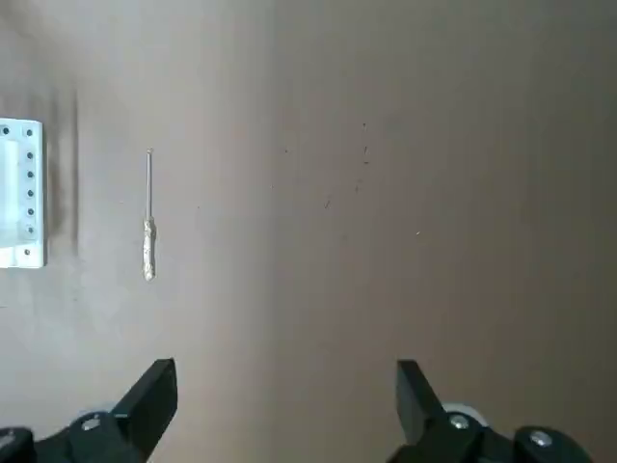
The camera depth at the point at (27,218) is 55.1 centimetres.
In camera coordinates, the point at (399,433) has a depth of 60.1 centimetres.
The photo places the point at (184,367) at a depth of 58.6 centimetres.
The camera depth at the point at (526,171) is 56.1 centimetres.
